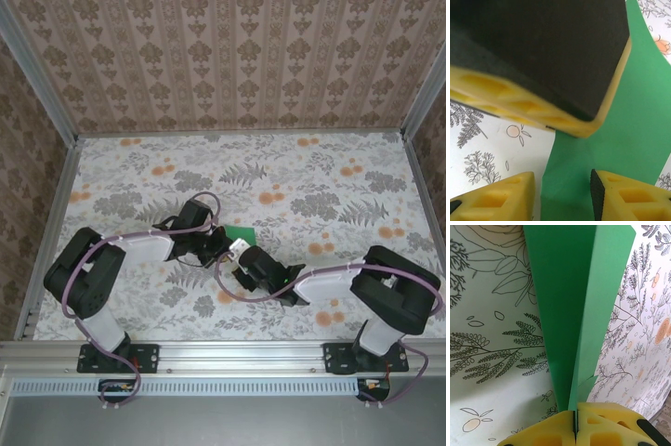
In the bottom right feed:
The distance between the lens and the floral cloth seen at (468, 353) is 8 cm.
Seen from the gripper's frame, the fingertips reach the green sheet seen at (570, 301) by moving 0 cm to the left, 5 cm up and 4 cm forward.
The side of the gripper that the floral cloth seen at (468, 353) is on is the left.
